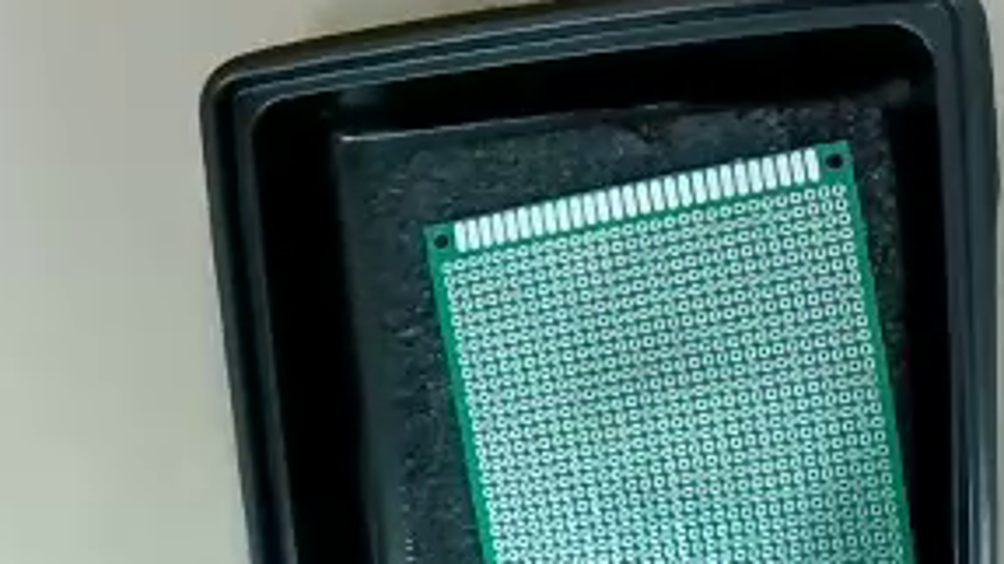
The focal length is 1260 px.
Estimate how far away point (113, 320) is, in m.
0.274
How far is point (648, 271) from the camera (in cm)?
21.8
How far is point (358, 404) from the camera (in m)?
0.247
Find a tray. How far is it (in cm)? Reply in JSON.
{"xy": [260, 485], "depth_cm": 23.3}
